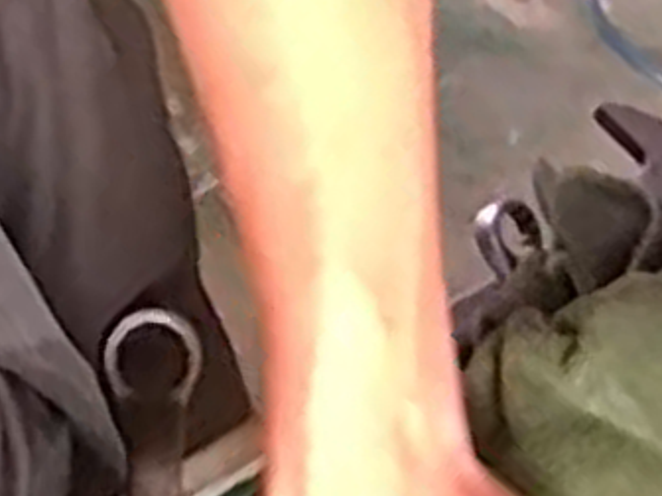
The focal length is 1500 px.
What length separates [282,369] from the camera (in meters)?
0.343

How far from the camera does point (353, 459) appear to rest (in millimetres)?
345

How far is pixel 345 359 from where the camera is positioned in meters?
0.338

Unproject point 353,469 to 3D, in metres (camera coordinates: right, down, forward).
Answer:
(0.005, 0.051, 0.345)

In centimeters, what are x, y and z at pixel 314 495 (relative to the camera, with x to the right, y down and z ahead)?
(-0.4, 5.7, 34.6)

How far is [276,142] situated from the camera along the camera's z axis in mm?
326

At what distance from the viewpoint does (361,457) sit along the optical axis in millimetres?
345

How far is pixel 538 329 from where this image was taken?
42.2cm

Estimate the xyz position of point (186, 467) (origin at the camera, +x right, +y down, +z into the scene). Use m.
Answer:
(-0.045, 0.068, 0.462)

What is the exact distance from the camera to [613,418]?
16.45 inches

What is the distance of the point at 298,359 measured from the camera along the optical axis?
340 millimetres

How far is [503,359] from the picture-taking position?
0.429 meters
